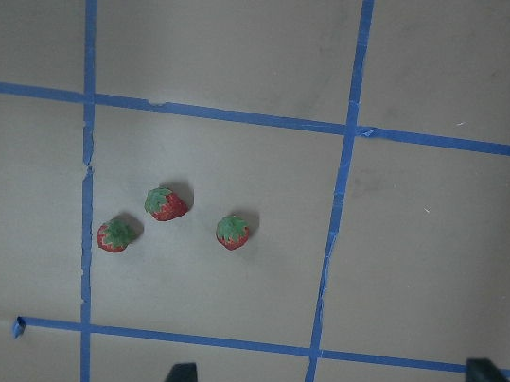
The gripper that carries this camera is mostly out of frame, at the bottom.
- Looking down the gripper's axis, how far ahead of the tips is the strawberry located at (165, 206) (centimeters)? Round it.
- Roughly 24 cm ahead of the tips.
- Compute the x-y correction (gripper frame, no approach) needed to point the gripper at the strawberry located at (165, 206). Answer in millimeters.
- It's 133 mm left and 39 mm up in the gripper's frame.
